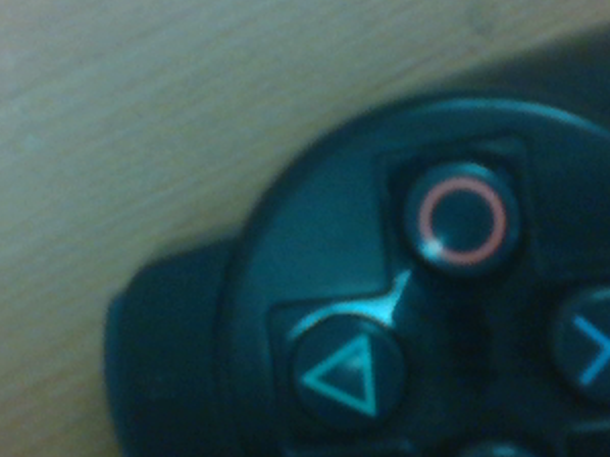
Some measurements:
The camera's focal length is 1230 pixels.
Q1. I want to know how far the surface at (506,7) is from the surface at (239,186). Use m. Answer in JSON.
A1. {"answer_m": 0.035}

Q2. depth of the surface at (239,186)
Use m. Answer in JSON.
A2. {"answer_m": 0.130}

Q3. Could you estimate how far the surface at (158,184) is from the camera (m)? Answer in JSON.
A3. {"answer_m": 0.129}

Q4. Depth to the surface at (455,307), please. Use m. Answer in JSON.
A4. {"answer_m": 0.095}

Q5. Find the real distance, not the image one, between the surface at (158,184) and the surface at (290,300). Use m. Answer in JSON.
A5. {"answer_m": 0.038}

